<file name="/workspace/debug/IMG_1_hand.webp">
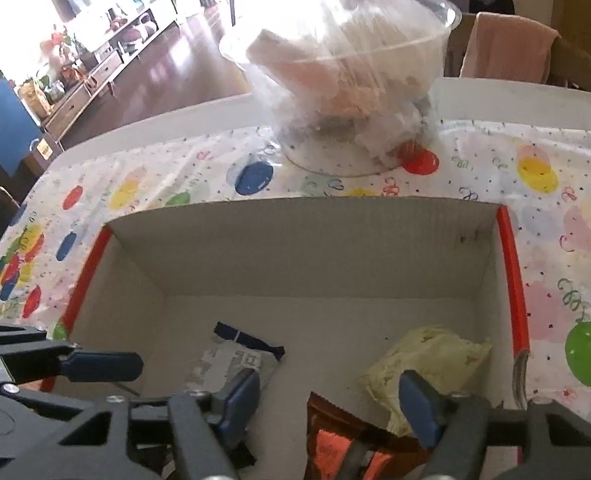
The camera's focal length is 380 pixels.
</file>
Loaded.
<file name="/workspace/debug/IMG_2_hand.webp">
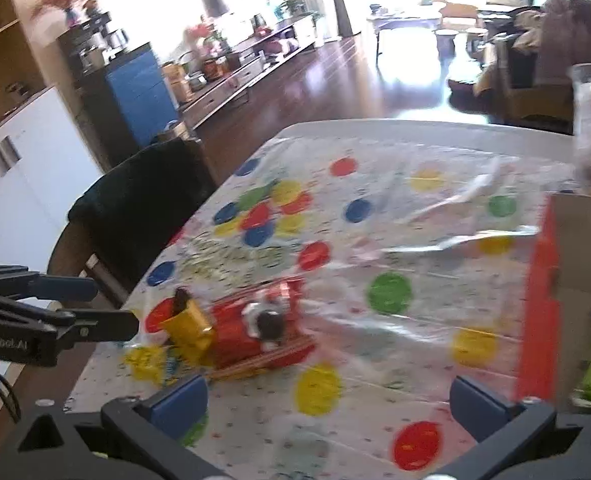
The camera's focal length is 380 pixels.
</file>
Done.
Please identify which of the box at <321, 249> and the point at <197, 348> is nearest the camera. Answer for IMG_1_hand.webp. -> The box at <321, 249>.
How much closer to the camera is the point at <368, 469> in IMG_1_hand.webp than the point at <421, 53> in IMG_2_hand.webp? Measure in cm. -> 317.8 cm.
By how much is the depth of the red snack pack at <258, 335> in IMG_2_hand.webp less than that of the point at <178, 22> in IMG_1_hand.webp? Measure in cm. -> 346.8 cm.
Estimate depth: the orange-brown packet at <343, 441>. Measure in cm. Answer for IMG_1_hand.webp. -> 18.7 cm.
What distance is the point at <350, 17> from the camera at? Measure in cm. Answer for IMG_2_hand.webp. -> 412.5 cm.
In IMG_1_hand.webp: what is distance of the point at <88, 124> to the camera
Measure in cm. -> 262.2 cm.
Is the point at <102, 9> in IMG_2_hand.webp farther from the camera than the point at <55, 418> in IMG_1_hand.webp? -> Yes.
